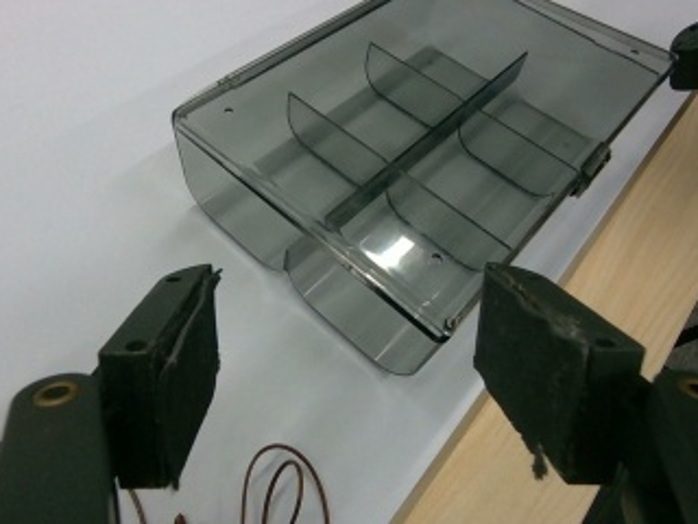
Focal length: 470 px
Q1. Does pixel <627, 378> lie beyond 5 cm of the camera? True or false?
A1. true

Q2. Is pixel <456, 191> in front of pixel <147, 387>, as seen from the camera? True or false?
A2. false

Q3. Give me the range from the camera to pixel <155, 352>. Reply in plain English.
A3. About 6.6 cm from the camera.

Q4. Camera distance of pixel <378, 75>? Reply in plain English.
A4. 25.3 cm from the camera.

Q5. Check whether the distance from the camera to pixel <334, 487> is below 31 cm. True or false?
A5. true

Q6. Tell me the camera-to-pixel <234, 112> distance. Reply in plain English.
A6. Maybe 19.0 cm.

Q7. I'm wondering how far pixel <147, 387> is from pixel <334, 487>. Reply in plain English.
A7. Roughly 11.1 cm in a straight line.

